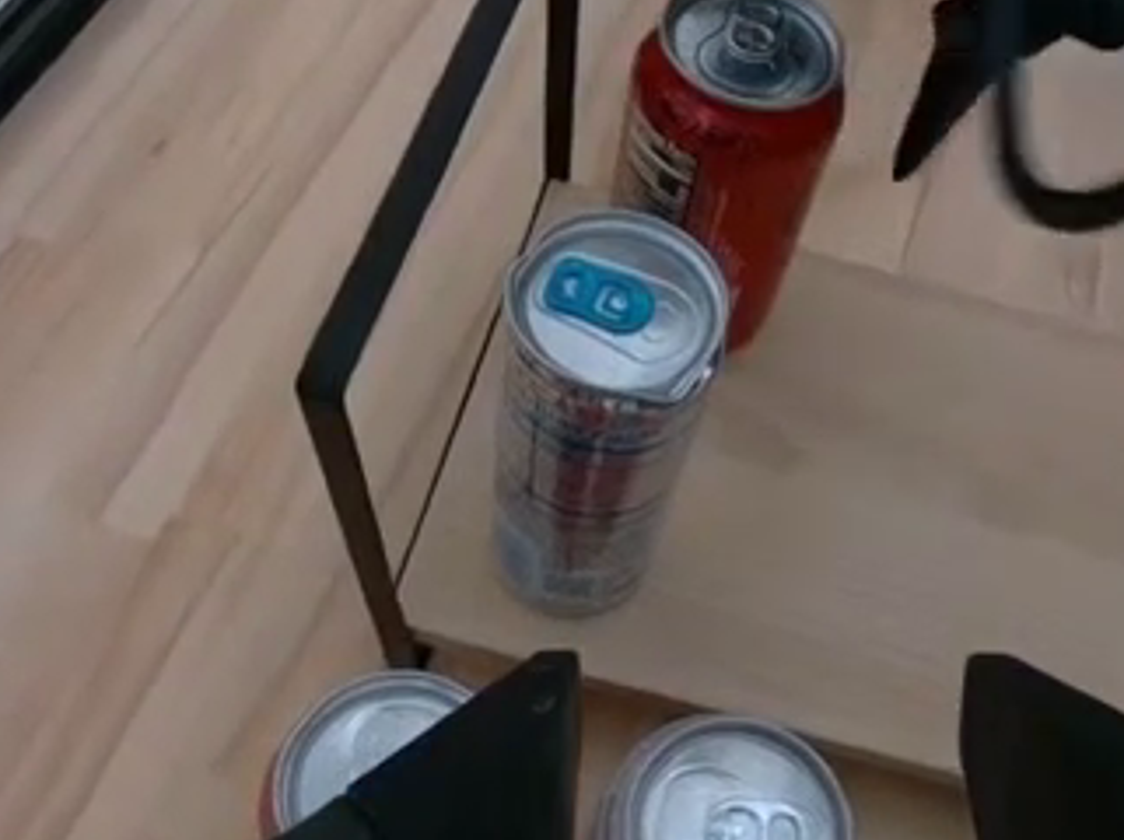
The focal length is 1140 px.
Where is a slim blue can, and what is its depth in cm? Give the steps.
Position in the image: (597, 400)
Edge pixels: (503, 409), (695, 416)
Size in the image = √((695 - 503)² + (416 - 409)²) = 192 px
Real size ≈ 4.7 cm
Distance from the camera = focal length × real size / size in the image = 1140 × 4.7 / 192 = 27.9 cm
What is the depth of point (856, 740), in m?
0.365
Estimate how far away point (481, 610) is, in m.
0.365
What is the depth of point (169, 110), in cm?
49.9
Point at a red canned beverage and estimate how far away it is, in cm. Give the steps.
Position in the image: (733, 103)
Edge pixels: (624, 116), (814, 188)
Size in the image = √((814 - 624)² + (188 - 116)²) = 203 px
Real size ≈ 6.0 cm
Distance from the camera = focal length × real size / size in the image = 1140 × 6.0 / 203 = 33.7 cm
